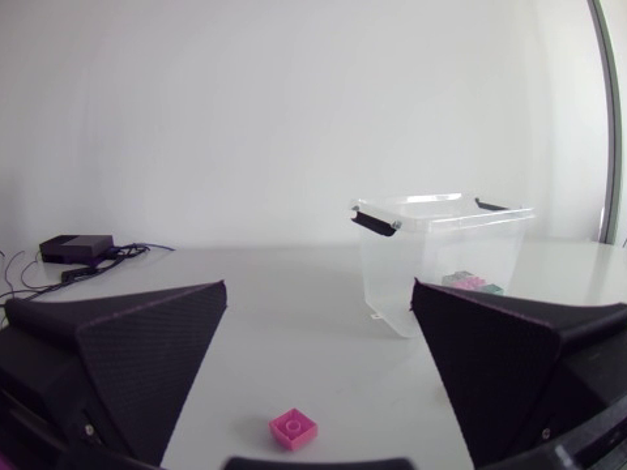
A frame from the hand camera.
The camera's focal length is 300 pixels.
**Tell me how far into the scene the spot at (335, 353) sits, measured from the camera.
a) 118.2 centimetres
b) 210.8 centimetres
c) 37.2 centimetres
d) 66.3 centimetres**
c

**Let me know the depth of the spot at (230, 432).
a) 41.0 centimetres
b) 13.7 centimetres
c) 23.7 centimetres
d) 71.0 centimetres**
c

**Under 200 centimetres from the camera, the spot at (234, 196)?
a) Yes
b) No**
a

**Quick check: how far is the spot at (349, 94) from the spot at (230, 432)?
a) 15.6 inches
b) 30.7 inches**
b

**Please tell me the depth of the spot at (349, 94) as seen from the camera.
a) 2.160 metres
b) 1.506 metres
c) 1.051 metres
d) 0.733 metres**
d

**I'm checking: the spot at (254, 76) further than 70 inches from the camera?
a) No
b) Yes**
a

